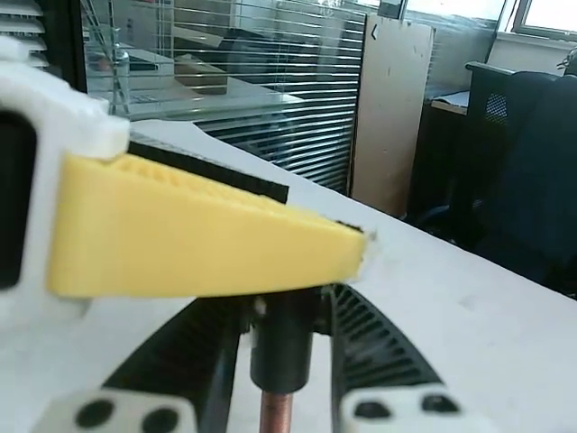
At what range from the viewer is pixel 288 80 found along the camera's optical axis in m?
1.007

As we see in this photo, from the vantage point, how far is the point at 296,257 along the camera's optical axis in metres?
0.101

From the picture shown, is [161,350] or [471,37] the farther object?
[471,37]

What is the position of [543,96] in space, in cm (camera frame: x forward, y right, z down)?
(44.2, 26.6, -13.1)

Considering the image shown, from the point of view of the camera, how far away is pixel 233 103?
883mm

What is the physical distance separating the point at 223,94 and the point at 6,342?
730mm

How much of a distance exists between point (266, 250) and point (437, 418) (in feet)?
0.154

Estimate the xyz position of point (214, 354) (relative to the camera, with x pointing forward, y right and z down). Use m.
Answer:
(0.092, -0.019, 0.031)

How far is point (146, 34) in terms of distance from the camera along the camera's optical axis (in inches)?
30.00

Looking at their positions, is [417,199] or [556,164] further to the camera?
[417,199]

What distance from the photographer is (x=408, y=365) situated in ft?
0.286

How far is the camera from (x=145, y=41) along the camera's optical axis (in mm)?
764

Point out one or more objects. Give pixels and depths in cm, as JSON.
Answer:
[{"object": "black sleeve", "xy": [281, 356], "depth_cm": 11.9}]

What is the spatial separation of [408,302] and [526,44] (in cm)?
190.4

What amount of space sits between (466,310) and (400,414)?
320 millimetres

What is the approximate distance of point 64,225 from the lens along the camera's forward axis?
69mm

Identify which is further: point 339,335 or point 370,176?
point 370,176

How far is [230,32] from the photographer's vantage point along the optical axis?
0.872m
